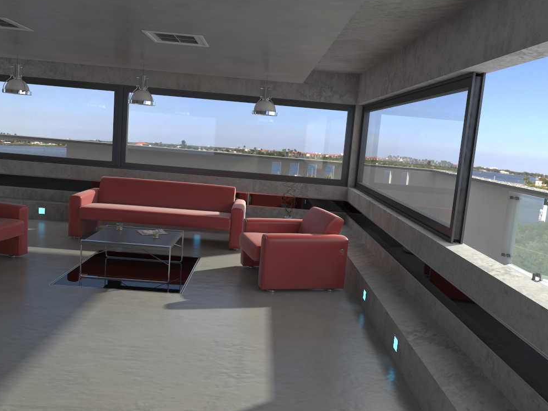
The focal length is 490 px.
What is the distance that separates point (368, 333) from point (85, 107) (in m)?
6.70

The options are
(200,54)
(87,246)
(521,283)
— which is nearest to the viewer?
(521,283)

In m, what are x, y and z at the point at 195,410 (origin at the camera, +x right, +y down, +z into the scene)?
(-0.50, 1.31, 3.15)

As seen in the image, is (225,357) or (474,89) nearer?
(225,357)

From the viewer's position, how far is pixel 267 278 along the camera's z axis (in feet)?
18.3

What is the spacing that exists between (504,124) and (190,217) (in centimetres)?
1490

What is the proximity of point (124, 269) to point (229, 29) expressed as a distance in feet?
10.9

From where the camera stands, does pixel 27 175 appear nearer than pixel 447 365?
No

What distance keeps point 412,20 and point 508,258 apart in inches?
187

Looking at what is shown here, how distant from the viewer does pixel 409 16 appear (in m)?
4.59

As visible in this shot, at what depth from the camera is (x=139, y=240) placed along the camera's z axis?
19.1 ft

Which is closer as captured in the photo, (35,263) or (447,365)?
(447,365)

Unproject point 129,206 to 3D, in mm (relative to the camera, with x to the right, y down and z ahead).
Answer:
(-2229, 21, 7574)

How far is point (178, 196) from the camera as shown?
26.5 feet

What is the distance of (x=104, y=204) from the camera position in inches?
300

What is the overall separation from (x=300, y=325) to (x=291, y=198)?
12.2 feet

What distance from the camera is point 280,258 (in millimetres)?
5569

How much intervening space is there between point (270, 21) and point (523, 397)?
10.0 feet

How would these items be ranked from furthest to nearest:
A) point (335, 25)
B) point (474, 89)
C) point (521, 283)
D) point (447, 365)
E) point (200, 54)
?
1. point (200, 54)
2. point (474, 89)
3. point (335, 25)
4. point (447, 365)
5. point (521, 283)

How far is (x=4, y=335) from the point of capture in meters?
3.99

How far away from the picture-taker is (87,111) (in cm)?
886

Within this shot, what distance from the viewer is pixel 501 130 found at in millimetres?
18149

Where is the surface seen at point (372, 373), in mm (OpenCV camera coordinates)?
(774, 1320, 3844)
